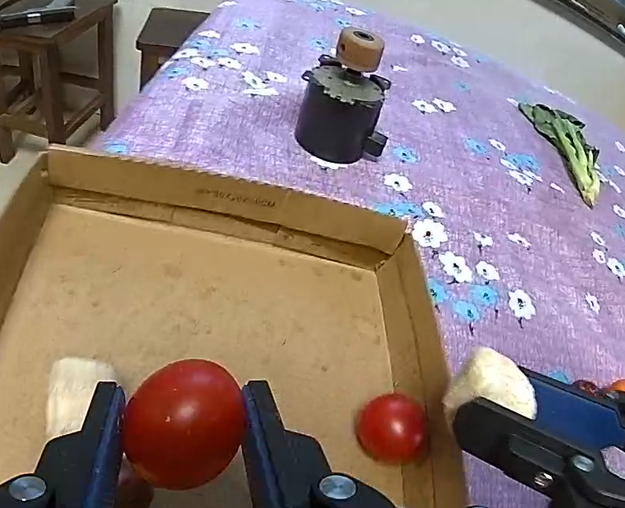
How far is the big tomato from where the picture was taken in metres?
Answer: 0.10 meters
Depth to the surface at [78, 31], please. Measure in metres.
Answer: 1.06 meters
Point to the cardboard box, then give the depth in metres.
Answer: [221, 215], 0.25 meters
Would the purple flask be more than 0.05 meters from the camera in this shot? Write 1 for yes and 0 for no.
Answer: I can't see the purple flask here.
